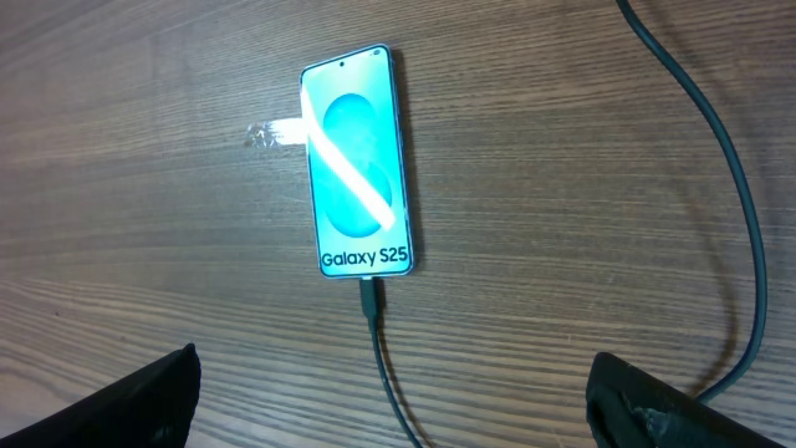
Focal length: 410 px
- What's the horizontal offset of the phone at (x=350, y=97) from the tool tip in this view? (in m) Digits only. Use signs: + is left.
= 0.030
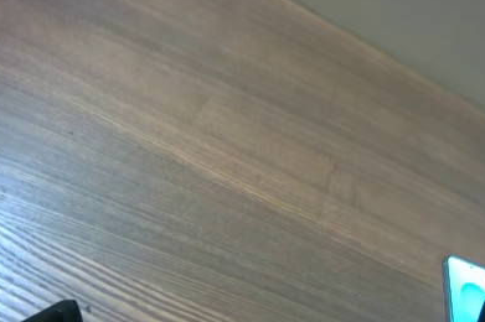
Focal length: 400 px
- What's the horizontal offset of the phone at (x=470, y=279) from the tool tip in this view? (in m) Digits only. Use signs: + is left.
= -0.212
